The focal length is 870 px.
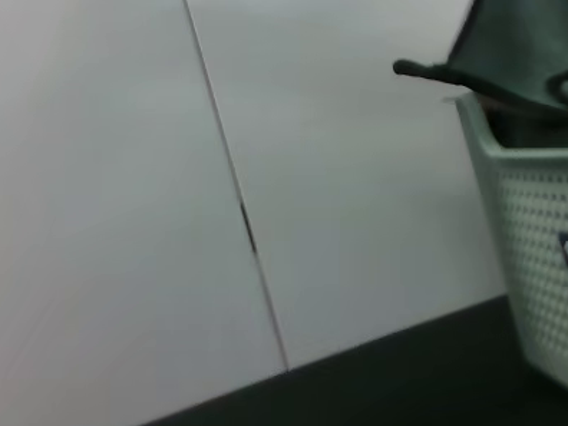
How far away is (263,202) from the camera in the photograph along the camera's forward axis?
733 mm

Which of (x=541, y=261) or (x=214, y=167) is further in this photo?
(x=214, y=167)

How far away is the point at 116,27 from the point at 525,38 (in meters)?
0.36

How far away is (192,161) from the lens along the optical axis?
0.72m

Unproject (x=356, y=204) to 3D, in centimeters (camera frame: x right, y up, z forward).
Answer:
(6.3, 0.7, 75.4)

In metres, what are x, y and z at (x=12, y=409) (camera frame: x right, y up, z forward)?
(-0.207, -0.150, 0.698)

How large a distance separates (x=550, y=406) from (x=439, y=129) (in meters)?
0.31

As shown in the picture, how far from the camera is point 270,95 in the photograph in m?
0.73

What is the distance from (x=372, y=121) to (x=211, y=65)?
14.7 centimetres

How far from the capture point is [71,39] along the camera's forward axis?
0.69 meters

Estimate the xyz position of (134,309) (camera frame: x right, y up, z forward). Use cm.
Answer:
(-11.9, -7.7, 71.4)

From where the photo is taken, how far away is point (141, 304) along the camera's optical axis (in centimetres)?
71.5

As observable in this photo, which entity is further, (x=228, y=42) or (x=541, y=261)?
(x=228, y=42)

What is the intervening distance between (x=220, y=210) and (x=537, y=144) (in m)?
0.31

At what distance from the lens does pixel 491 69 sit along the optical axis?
0.47 m

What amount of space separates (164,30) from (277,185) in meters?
0.16

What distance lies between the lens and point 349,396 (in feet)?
2.11

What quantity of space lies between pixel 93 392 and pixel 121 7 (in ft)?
1.00

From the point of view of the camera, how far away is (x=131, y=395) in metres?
0.72

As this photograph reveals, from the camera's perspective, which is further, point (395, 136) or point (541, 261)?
point (395, 136)

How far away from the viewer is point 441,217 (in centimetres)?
77.5
